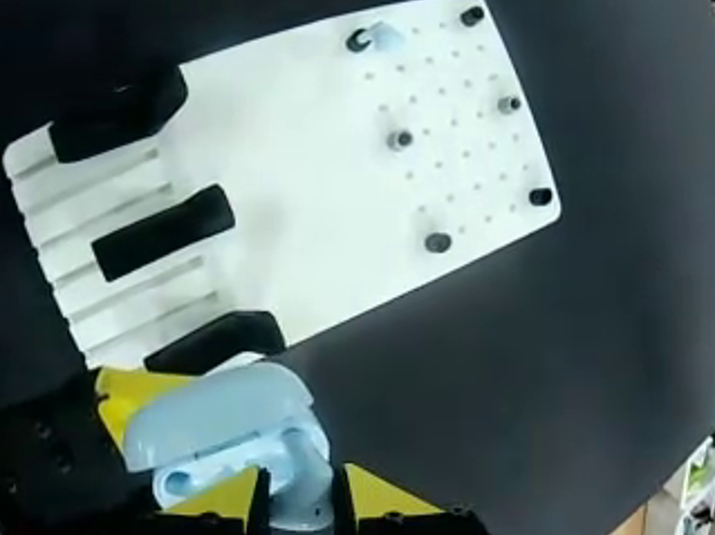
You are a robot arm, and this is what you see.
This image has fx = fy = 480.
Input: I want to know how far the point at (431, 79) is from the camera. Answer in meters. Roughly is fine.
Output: 0.26 meters
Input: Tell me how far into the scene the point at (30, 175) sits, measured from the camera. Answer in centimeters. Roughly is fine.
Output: 19 centimeters
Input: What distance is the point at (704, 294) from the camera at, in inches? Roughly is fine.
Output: 15 inches
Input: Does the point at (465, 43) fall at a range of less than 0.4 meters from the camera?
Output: Yep
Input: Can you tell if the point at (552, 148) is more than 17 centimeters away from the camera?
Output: Yep
